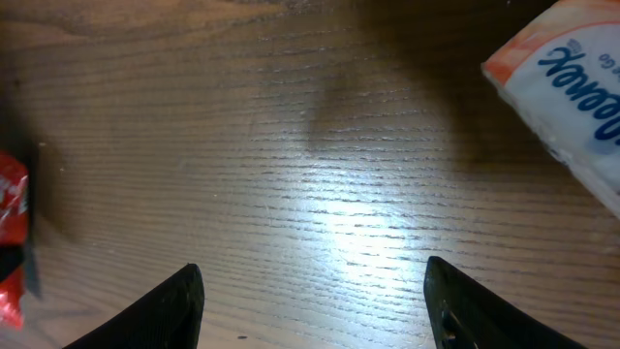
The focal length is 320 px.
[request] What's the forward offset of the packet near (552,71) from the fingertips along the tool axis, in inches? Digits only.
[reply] 0.2
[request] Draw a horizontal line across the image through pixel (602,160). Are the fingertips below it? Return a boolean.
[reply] true
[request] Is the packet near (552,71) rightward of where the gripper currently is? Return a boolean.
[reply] true
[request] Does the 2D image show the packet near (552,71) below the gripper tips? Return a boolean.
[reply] false
